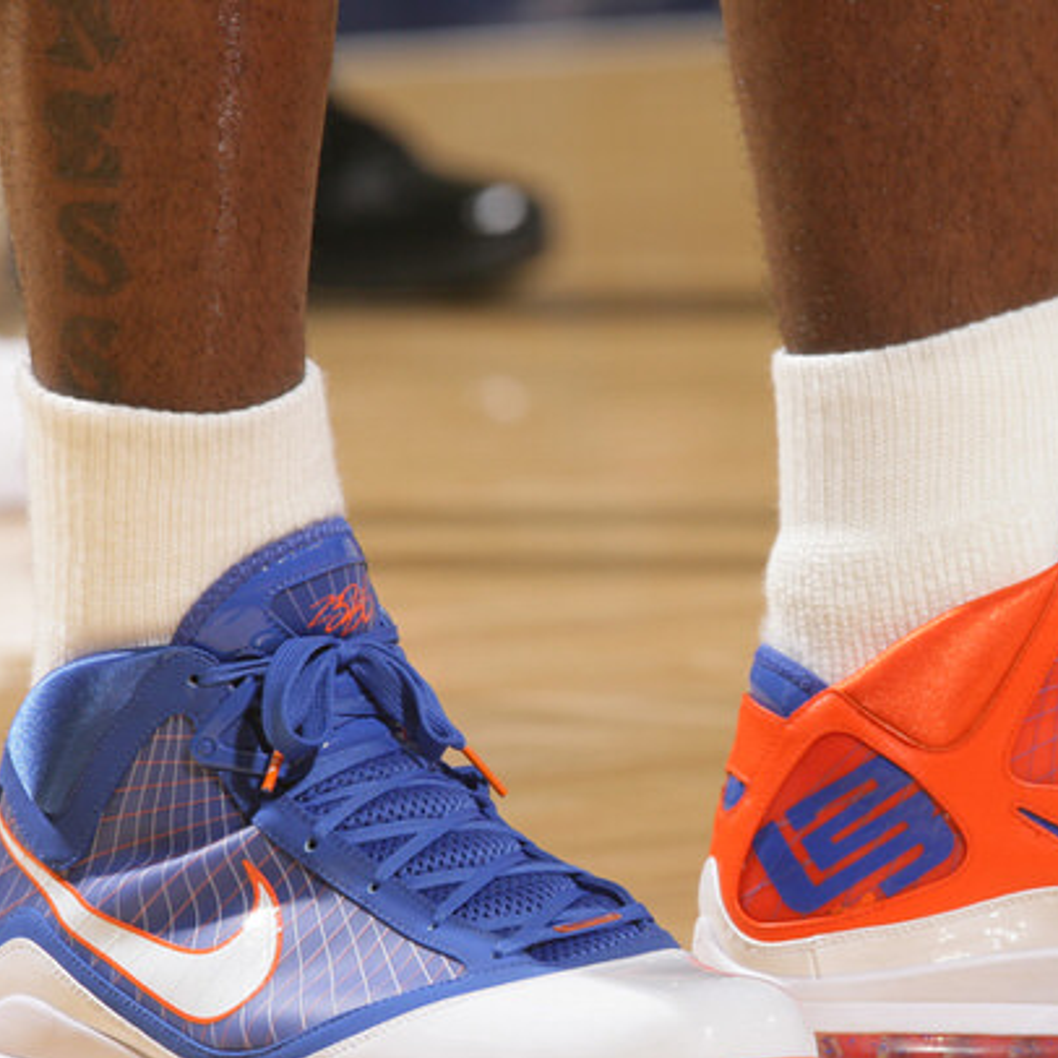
From the viewpoint of this photo, the white crew sock at [926, 478] is one hundred sixty-seven centimetres away.
